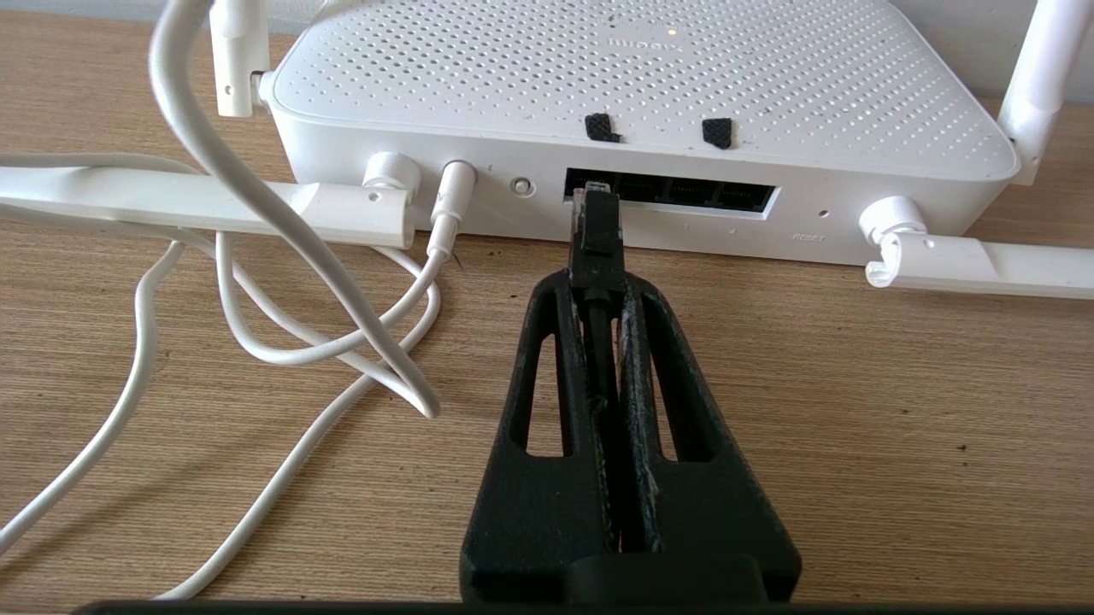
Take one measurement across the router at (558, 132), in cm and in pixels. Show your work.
Actual size ≈ 20.3 cm
Opposite edges: (278, 132), (1001, 132)
Apparent size = 1001 − 278 = 723 px
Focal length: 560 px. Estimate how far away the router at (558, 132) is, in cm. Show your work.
Distance = focal length × actual size / apparent size = 560 × 20.3 / 723 = 15.7 cm
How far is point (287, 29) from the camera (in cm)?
24.4
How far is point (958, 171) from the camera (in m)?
0.148
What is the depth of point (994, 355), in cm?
15.5
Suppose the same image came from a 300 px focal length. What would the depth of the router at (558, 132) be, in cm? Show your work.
Distance = focal length × actual size / apparent size = 300 × 20.3 / 723 = 8.4 cm
